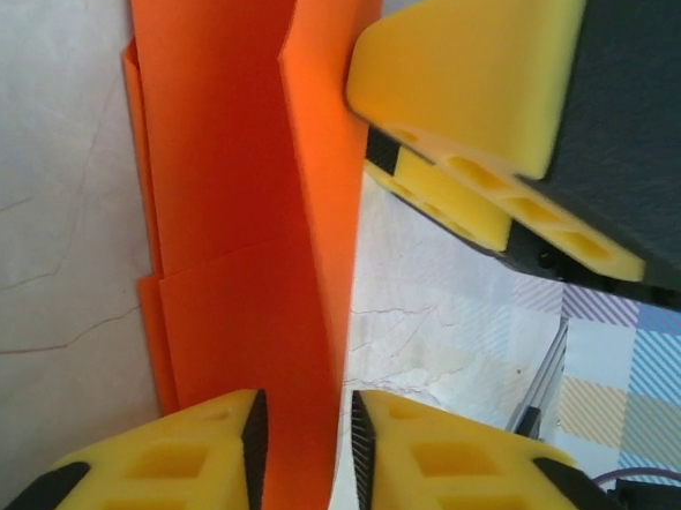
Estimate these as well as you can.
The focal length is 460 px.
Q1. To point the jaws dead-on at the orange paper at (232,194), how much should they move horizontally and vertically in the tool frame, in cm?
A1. Shift 1.5 cm left and 4.0 cm up.

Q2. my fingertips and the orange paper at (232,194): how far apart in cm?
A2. The orange paper at (232,194) is 4.7 cm away.

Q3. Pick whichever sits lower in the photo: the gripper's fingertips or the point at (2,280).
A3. In the photo, the gripper's fingertips appear lower than the point at (2,280).

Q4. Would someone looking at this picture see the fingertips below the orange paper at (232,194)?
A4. Yes.

